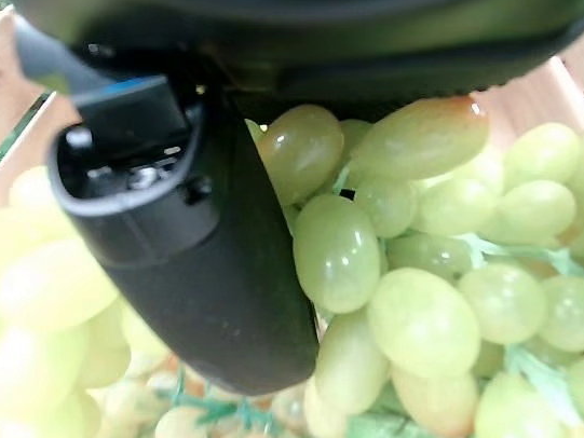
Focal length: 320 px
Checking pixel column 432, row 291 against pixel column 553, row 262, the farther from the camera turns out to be pixel column 553, row 262.
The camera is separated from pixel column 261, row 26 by 46 millimeters.
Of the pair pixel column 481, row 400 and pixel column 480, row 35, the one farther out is pixel column 481, row 400.
